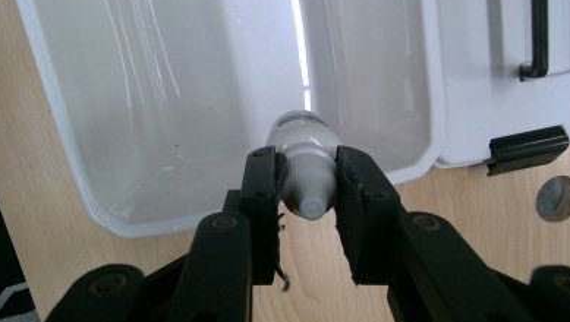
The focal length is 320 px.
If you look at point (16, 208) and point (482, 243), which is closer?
point (16, 208)

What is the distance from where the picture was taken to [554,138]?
27.5 cm

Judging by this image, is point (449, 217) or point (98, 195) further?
point (449, 217)

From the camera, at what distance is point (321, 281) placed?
0.310 m

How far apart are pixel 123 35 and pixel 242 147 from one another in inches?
5.05

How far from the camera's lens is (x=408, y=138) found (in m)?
0.181

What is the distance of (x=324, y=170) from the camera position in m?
0.101

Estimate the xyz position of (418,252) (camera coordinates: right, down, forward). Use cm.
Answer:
(2.6, 1.8, 6.3)

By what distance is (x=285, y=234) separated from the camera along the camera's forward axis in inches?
11.65

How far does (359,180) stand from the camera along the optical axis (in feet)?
0.286

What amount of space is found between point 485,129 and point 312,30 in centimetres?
16.8

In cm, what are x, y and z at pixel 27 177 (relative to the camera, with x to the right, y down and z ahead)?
(-21.5, 1.4, 26.0)

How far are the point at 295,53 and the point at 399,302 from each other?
9.07 inches

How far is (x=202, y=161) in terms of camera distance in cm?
27.2

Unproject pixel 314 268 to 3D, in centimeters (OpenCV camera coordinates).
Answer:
(2.8, 10.3, 30.6)

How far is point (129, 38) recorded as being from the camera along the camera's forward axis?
0.247 meters

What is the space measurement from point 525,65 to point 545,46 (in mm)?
36

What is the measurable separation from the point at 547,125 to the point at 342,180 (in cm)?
27.7

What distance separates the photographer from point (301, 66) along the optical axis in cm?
27.0

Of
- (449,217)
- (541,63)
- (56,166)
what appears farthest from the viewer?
(449,217)

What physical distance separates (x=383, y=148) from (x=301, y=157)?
102 millimetres

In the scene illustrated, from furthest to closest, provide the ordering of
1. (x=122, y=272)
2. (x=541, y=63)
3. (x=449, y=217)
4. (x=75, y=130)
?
(x=449, y=217)
(x=541, y=63)
(x=75, y=130)
(x=122, y=272)
